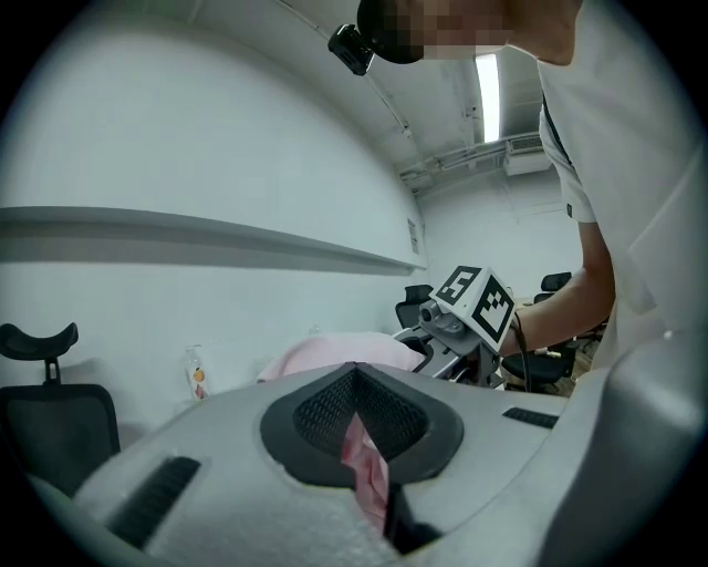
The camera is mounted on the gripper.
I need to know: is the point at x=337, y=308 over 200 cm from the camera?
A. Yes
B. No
B. No
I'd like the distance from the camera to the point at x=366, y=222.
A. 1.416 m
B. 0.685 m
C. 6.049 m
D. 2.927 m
A. 1.416 m
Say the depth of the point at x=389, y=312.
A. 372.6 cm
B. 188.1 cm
B. 188.1 cm
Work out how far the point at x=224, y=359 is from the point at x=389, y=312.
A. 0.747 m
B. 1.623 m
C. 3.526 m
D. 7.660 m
B. 1.623 m
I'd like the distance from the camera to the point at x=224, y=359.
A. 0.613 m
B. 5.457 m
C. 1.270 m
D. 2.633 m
A. 0.613 m
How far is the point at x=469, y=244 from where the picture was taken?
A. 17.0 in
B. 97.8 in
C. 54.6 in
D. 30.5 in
B. 97.8 in
